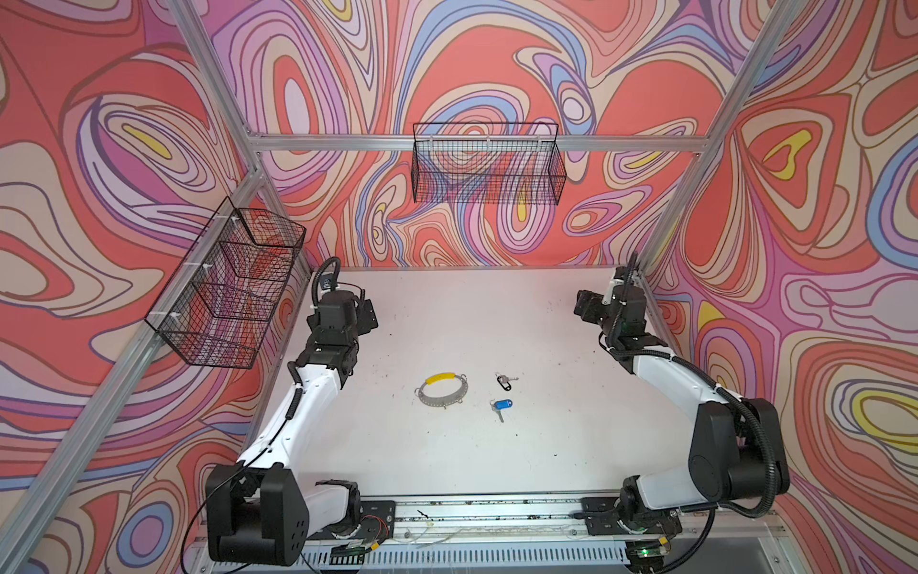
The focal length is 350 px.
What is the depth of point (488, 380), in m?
0.961
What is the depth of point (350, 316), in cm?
64.8
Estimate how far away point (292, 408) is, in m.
0.477
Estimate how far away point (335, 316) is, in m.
0.614
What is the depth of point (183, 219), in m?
0.717
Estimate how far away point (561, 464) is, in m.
0.820
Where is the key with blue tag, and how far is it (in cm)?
(506, 403), 91.8 cm
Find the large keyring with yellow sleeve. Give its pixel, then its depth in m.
(444, 401), 0.917 m
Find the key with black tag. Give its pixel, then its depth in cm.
(503, 379), 96.2 cm
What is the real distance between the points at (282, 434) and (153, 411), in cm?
38.0
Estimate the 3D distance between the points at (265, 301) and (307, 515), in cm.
43.5
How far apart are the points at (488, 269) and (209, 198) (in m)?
0.840
